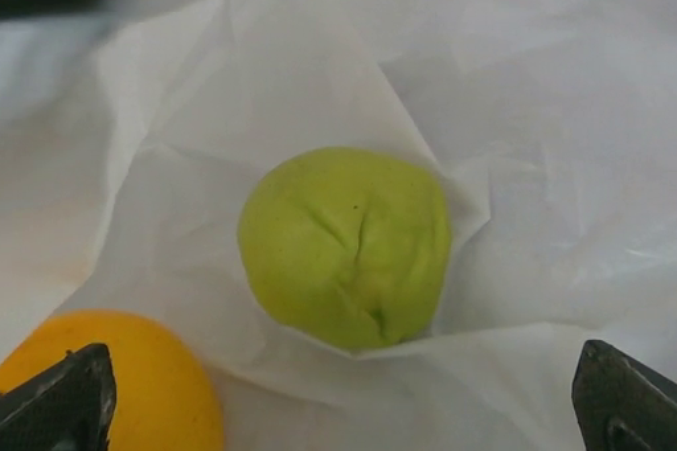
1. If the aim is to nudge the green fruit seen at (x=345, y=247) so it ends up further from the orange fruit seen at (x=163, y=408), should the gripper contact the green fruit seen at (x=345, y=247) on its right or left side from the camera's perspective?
left
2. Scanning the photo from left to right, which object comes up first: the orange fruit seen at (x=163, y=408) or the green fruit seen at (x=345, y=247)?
the orange fruit
